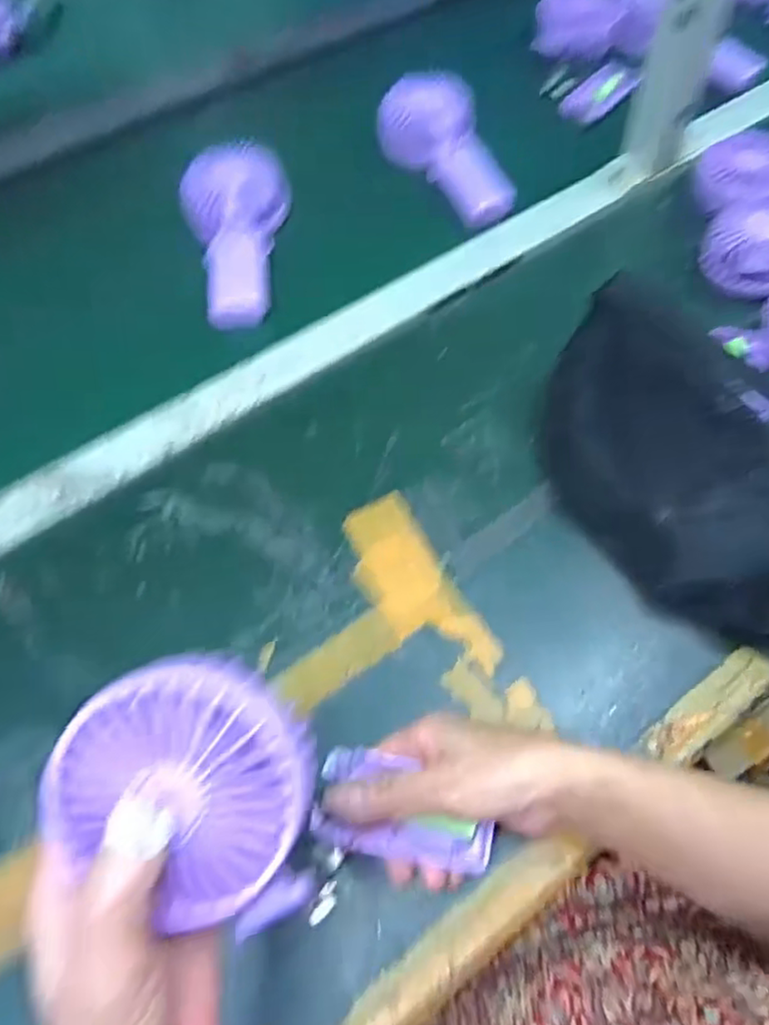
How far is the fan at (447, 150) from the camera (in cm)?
62.4
